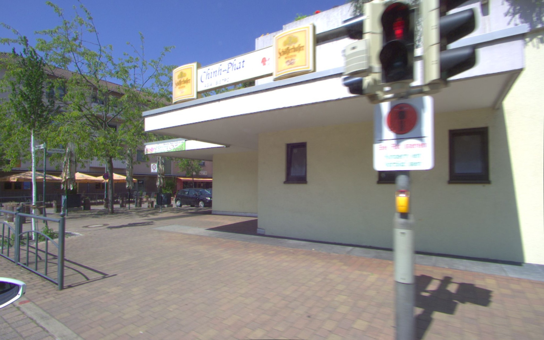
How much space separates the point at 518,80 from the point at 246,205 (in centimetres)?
963

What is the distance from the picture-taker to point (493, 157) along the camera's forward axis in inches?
197

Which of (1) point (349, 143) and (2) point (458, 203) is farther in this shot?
(1) point (349, 143)

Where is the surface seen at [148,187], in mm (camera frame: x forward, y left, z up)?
(36006, 16018, -1532)

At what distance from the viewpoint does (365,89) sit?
2.50 metres

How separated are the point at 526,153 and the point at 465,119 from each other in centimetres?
107

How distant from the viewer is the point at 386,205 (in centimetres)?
593

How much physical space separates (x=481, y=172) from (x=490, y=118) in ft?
3.15

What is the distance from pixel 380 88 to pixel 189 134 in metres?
6.27

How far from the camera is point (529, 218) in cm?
473

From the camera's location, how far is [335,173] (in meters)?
6.55

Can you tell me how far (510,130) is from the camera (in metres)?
4.89

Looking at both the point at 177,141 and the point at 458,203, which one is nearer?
the point at 458,203

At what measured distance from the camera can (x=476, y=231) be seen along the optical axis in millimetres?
5083

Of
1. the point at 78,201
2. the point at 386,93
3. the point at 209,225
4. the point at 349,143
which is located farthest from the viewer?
the point at 78,201

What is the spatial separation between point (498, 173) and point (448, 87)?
12.3 ft

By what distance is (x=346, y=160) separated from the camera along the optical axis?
21.0ft

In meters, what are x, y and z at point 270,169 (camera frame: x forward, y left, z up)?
(7.53, 0.06, 0.16)

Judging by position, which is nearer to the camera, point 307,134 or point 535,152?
point 535,152

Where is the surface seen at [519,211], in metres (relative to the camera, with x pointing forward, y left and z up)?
(4.79, -4.26, -0.60)

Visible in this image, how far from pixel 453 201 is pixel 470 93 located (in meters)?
2.03

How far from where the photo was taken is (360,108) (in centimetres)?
506

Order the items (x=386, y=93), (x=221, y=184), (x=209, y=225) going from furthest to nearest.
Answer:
1. (x=221, y=184)
2. (x=209, y=225)
3. (x=386, y=93)
